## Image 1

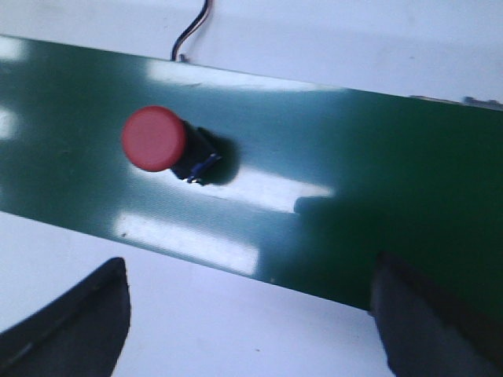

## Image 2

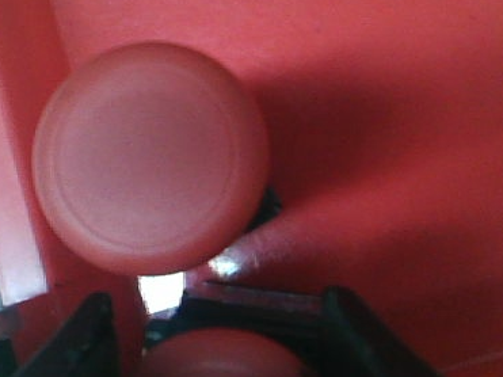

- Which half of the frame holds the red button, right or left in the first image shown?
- Left.
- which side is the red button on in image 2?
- Left.
